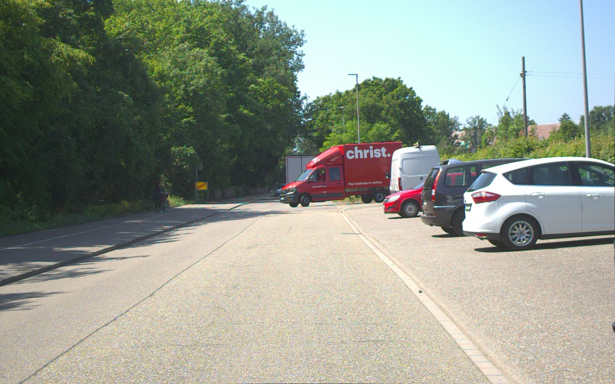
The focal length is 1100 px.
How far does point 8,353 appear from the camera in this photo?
9.98m

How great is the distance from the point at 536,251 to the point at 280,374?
437 inches

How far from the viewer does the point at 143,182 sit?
2575 inches

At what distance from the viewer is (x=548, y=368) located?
27.3ft

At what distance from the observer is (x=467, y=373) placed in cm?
838

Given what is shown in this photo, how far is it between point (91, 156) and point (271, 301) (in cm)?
3515

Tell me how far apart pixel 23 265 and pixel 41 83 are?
17355 mm

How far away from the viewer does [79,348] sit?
9.98 meters

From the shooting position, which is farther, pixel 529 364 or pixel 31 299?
pixel 31 299

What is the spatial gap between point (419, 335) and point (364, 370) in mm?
1808

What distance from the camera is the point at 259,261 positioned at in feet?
64.3

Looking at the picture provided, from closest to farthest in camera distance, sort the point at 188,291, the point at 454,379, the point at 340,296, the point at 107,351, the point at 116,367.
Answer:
the point at 454,379 → the point at 116,367 → the point at 107,351 → the point at 340,296 → the point at 188,291

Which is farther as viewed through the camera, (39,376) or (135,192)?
(135,192)

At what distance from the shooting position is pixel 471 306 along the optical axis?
39.9 feet

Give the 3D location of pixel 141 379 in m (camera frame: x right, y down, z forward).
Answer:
(-1.23, 1.43, 8.24)

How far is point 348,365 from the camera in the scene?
341 inches

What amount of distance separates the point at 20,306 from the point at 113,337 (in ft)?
13.6

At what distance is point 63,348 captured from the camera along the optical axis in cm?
999

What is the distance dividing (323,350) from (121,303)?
16.0ft

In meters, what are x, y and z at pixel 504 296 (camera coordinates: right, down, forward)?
(2.36, 1.27, 12.99)

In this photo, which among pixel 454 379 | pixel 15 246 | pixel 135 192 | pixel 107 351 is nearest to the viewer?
pixel 454 379

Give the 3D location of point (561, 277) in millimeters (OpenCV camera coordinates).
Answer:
(3319, 1157, 14254)

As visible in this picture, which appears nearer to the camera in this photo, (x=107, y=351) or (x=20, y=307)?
(x=107, y=351)
